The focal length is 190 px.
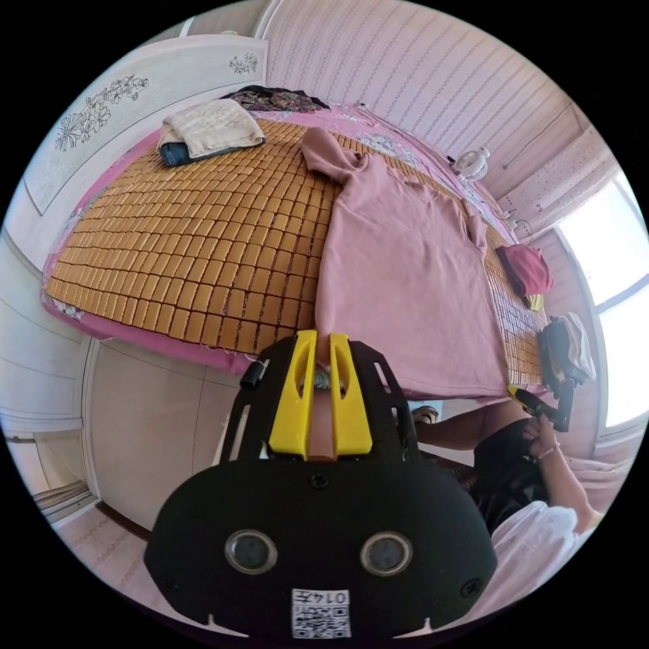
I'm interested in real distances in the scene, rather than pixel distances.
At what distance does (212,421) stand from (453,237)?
1.126m

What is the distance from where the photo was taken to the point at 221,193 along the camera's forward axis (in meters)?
0.299

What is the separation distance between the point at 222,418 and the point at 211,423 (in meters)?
0.057

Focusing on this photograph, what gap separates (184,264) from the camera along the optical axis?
246 mm

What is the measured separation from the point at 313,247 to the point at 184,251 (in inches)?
8.91

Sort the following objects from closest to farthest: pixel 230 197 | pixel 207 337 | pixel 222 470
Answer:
pixel 222 470 → pixel 207 337 → pixel 230 197

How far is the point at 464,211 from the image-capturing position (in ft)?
2.125

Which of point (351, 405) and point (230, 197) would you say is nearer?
point (351, 405)

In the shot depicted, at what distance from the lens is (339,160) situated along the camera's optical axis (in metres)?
0.370

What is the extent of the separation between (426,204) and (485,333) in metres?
0.440

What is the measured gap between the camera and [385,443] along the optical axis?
0.060 metres

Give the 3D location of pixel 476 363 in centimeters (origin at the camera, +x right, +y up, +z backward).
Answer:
(35.7, -7.7, -36.6)

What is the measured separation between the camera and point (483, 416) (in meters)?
0.501

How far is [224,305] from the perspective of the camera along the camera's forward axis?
25.1 cm

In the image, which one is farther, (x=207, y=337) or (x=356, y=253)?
(x=356, y=253)

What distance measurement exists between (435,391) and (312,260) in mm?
332

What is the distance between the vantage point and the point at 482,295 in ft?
1.448

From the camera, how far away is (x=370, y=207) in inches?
15.07

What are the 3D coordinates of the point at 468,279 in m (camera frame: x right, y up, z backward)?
(0.402, 0.145, -0.439)

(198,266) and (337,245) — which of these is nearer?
(198,266)

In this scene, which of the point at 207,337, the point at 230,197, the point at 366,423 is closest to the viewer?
the point at 366,423

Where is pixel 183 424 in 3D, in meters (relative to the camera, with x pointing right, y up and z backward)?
(-0.605, -0.395, -0.614)

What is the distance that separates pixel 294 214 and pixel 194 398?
78.5cm
